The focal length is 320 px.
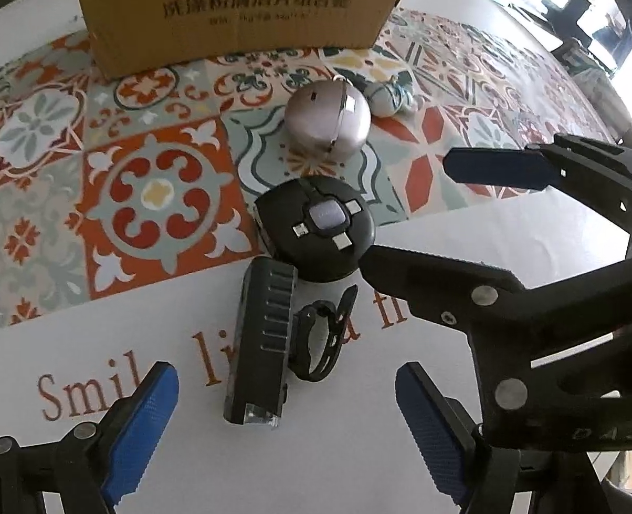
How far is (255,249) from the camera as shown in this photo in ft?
0.53

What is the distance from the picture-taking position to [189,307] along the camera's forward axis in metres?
0.14

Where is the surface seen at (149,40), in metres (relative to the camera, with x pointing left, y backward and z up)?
(0.109, -0.164, 0.152)

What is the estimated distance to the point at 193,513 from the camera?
0.11 metres

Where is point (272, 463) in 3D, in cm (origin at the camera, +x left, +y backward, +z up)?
(1.9, -12.8, -9.6)

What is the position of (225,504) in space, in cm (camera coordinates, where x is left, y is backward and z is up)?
(4.1, -11.5, -11.7)

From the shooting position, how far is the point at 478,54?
322mm

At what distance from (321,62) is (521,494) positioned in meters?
0.37

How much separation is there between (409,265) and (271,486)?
0.12 m

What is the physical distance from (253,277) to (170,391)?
0.184 feet

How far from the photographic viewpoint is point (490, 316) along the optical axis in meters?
0.07

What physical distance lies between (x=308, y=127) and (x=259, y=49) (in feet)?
0.36

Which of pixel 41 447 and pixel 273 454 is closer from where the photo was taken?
pixel 41 447

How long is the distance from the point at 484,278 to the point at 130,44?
24.0 cm

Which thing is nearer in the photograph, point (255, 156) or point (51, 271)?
point (51, 271)

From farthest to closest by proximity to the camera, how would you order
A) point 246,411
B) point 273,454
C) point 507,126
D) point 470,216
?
point 507,126
point 470,216
point 273,454
point 246,411

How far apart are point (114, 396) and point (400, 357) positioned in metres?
0.15

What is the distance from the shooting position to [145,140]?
0.17m

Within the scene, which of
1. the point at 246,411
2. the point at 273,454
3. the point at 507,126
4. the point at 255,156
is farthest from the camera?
the point at 507,126

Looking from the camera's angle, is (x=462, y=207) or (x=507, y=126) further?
(x=507, y=126)

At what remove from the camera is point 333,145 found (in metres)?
0.17

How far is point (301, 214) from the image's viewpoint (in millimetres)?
145

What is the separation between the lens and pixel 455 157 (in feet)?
0.47
